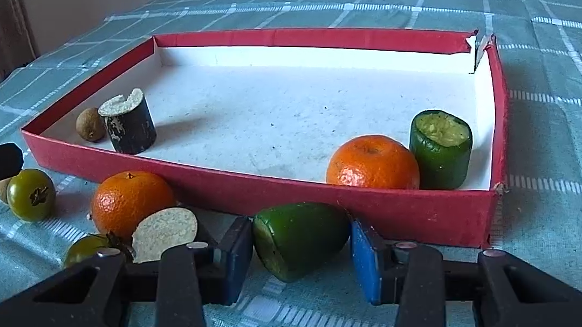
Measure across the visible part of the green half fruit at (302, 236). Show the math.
Actual size ≈ 2.5 cm
Endpoints: (296, 203), (309, 272)
Apparent size = √((309 - 296)² + (272 - 203)²) = 70 px
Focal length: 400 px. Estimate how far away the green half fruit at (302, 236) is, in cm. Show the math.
Distance from the camera = focal length · actual size / apparent size = 400 · 2.5 / 70 = 14.3 cm
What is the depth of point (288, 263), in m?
0.130
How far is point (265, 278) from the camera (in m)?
0.169
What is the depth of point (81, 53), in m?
0.517
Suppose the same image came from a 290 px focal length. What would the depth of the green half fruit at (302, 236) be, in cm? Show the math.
Distance from the camera = focal length · actual size / apparent size = 290 · 2.5 / 70 = 10.4 cm
